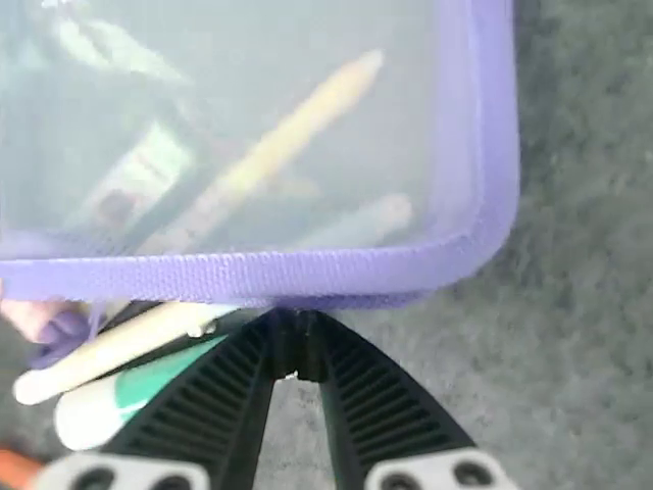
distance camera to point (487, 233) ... 10.8 cm
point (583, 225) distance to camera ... 15.2 cm
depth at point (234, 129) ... 14.6 cm
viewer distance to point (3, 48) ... 15.7 cm
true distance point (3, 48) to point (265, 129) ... 9.8 cm
